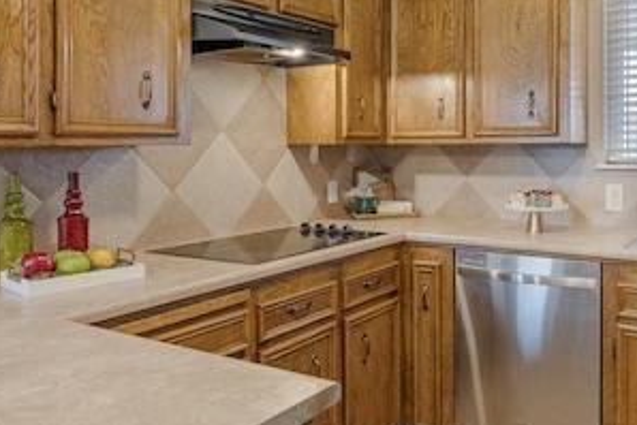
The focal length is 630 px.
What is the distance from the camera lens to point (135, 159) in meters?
2.50

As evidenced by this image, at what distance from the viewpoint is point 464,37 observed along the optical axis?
9.38 ft

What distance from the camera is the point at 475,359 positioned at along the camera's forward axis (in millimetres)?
2621

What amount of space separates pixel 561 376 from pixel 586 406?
0.46 feet

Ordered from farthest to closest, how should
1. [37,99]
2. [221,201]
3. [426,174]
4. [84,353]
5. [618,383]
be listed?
[426,174], [221,201], [618,383], [37,99], [84,353]

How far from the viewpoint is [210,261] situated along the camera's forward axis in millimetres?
2282

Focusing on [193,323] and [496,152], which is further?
[496,152]

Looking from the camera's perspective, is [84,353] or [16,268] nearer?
[84,353]

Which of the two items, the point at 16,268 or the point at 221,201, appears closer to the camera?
the point at 16,268

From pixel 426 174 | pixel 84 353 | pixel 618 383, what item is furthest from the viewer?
pixel 426 174

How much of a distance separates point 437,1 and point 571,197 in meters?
1.17

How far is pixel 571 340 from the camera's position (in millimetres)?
2338

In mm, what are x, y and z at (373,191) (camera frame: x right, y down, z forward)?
(311, -122, 3400)

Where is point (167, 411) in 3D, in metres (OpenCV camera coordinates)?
(-0.22, 0.31, 1.08)

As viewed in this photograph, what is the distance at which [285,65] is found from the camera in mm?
2916

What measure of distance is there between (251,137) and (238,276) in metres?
1.00

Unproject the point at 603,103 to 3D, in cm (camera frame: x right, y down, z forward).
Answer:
(135, -51, 275)

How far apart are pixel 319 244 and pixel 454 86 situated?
1.04m

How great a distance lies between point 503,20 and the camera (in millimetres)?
2736

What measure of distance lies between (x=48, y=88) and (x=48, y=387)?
3.27ft

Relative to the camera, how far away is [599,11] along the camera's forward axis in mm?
2732

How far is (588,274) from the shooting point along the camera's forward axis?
2.26 m

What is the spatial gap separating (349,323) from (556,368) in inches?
32.7
